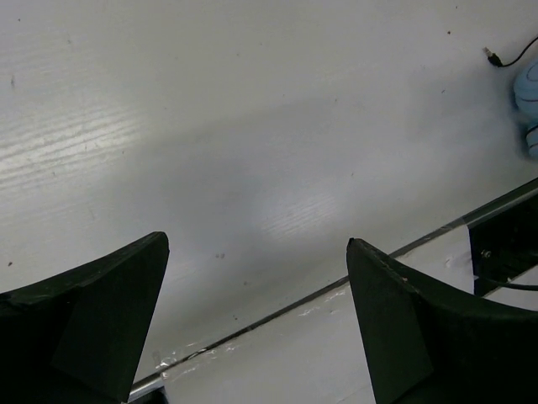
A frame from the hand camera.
remaining TCP advance to the light blue ear cup at 524,104:
28.1 cm
L/R of the light blue ear cup at 524,104 w.r.t. gripper:
Right
